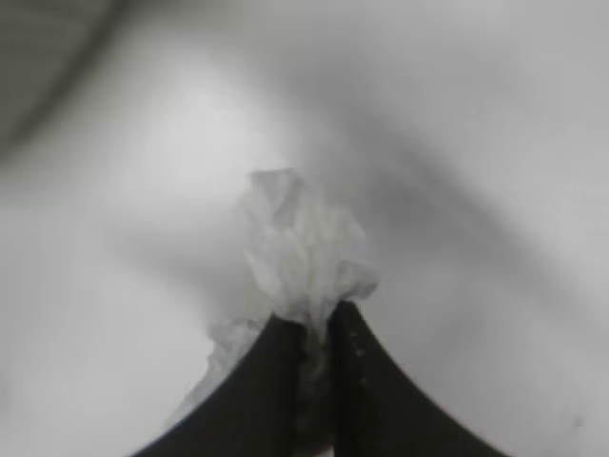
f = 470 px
**which is deeper the spot at <371, 399> or the spot at <470, 415>**
spot at <470, 415>

**Tell me how far into the scene the spot at <146, 344> sits, measured from the camera. In cm, please. Digits only.**
17.6

**Could you check which is nearer to the camera, the spot at <324, 351> or the spot at <408, 109>?**
spot at <324, 351>

**Give me the depth of the spot at <151, 82>. In cm, please. Digits only.**
15.7

